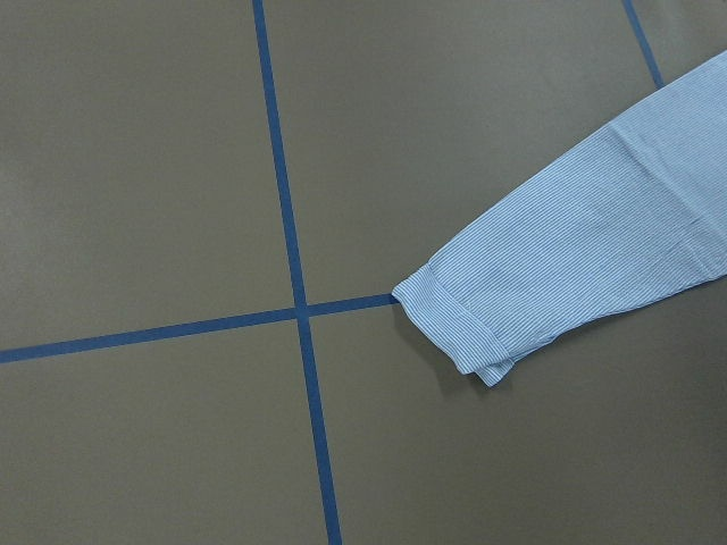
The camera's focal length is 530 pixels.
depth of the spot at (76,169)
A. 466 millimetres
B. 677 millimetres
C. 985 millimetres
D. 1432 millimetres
A. 466 millimetres
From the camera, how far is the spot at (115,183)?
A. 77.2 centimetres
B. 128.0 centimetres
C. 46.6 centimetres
C. 46.6 centimetres
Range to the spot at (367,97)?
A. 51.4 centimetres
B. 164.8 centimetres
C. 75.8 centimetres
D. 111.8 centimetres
A. 51.4 centimetres
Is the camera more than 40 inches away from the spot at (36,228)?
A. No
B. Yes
A. No
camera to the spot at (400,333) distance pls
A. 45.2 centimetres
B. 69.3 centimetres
A. 45.2 centimetres
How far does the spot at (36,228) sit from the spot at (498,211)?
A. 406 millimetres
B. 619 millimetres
A. 406 millimetres
